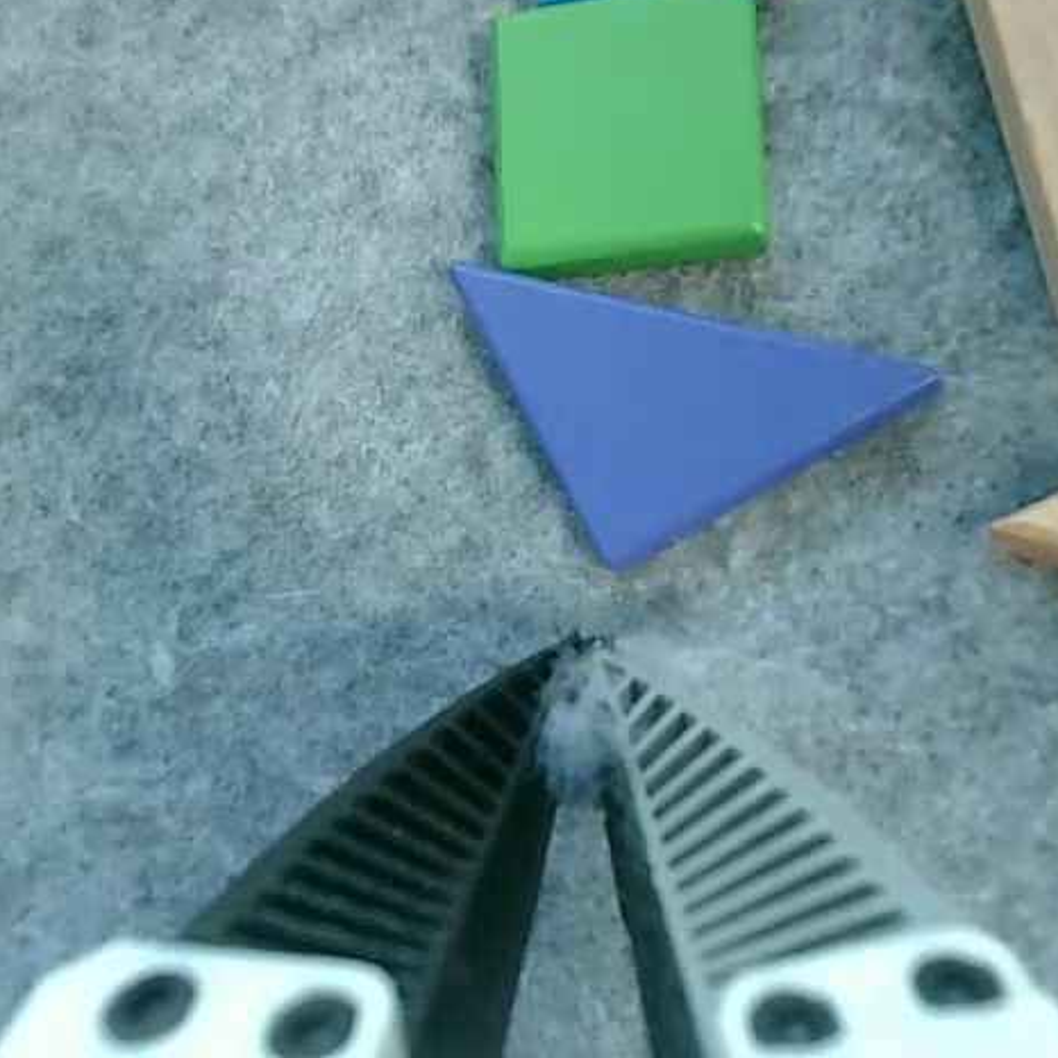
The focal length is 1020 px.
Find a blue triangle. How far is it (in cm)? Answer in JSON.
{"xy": [682, 412], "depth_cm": 12.7}
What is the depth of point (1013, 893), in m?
0.122
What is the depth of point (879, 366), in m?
0.123
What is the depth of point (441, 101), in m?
0.145
